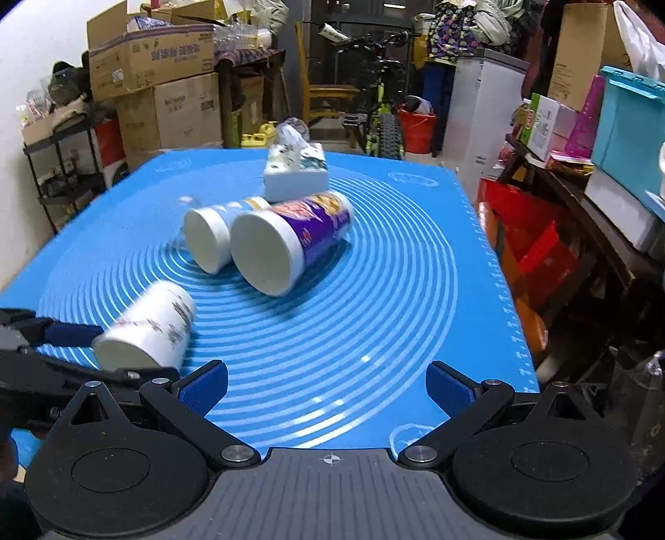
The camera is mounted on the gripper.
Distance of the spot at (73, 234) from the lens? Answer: 37.4 centimetres.
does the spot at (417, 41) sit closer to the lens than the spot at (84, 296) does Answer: No.
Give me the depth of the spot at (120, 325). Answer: 17.8 centimetres.
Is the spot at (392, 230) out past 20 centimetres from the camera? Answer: Yes.
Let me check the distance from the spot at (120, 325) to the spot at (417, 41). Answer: 255.0 centimetres.
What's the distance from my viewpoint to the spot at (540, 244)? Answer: 70.6 centimetres.
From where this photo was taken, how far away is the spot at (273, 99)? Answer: 171.4 centimetres.
